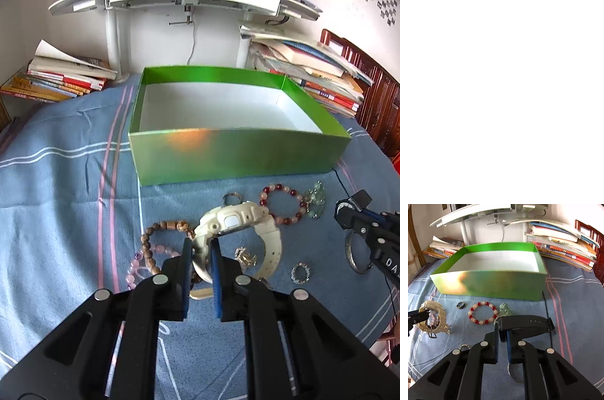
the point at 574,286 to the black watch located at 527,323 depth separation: 10.6cm.
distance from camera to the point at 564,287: 21.3cm.
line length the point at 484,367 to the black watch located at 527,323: 9.7cm.
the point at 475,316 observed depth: 17.9cm.
